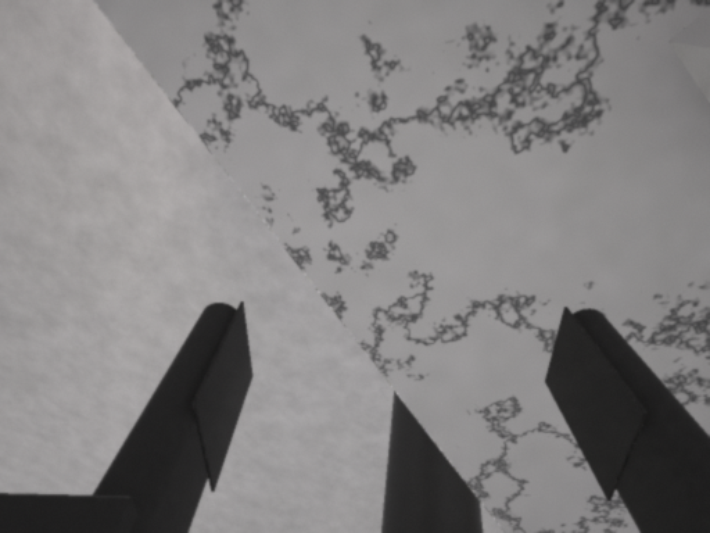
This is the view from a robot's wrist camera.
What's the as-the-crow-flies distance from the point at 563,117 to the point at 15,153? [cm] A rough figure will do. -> It comes to 127 centimeters.
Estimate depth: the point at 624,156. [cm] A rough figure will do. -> The camera is 18 centimeters from the point at 624,156.
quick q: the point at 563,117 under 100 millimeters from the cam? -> No.
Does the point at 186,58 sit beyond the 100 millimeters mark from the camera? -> Yes.
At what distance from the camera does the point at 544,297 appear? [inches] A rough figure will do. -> 8 inches or so.
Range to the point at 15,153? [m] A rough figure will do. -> 1.05 meters from the camera.
